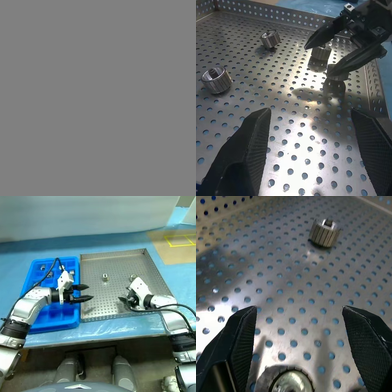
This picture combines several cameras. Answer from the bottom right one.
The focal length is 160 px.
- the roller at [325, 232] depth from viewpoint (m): 0.201
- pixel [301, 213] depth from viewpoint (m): 0.259
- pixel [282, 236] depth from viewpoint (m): 0.216
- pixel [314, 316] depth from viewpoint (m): 0.158
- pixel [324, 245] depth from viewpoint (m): 0.211
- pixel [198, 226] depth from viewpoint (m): 0.191
